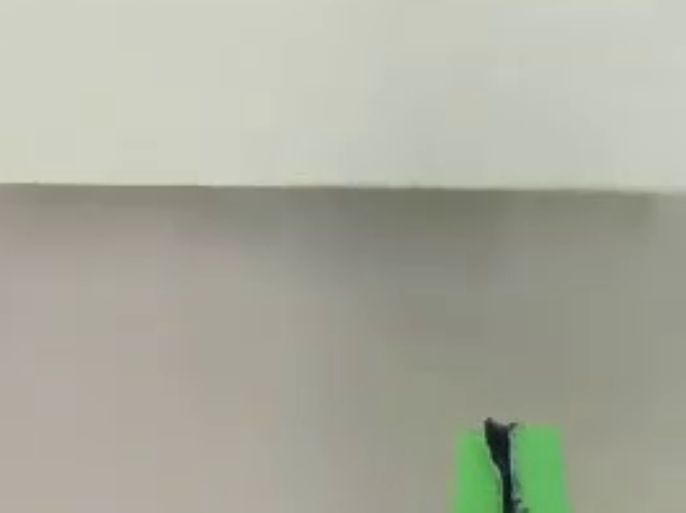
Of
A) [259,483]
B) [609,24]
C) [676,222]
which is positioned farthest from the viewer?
[259,483]

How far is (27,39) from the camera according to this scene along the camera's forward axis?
35.4 cm

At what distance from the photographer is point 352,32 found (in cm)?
34.2

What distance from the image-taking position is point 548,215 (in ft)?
1.48

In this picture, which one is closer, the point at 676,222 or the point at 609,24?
the point at 609,24

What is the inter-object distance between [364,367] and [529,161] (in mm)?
171

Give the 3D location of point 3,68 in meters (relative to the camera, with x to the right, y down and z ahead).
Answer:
(-0.139, -0.075, 0.357)

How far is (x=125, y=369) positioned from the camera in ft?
1.60

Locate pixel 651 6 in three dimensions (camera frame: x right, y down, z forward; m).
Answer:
(0.115, -0.094, 0.328)

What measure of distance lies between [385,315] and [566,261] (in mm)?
94

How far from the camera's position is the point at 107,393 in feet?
1.62

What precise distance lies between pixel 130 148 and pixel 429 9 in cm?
12.7

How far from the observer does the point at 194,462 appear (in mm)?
498

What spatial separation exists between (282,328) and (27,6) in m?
0.21

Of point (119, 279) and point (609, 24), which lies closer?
point (609, 24)

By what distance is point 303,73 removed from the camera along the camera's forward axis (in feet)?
1.14

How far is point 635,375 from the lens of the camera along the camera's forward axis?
1.525 ft

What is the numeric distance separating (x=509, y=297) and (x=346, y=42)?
6.93 inches

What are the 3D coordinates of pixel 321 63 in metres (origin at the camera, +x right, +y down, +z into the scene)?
(-0.009, -0.072, 0.345)

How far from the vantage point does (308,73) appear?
0.35 meters

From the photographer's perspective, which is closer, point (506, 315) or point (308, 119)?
point (308, 119)

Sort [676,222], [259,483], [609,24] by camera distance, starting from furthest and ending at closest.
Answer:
[259,483] → [676,222] → [609,24]

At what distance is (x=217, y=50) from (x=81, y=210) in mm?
161
